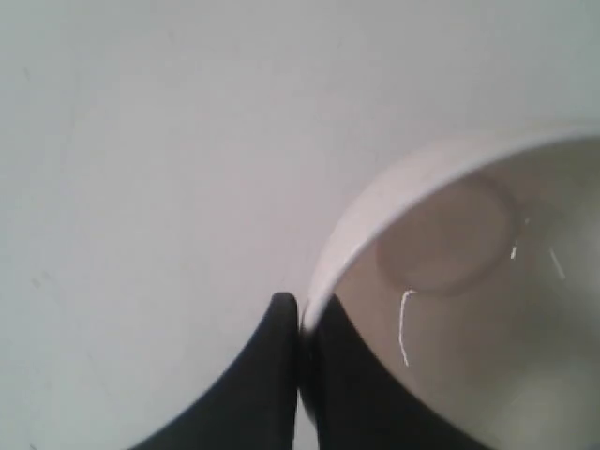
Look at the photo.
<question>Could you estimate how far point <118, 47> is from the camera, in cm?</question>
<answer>about 20.3 centimetres</answer>
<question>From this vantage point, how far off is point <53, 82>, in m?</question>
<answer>about 0.198 metres</answer>
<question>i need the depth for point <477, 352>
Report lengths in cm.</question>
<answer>about 15.4 centimetres</answer>
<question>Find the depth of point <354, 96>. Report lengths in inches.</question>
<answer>about 8.2 inches</answer>
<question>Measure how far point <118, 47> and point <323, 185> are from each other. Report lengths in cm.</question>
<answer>about 10.8 centimetres</answer>
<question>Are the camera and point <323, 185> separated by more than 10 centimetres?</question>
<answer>yes</answer>
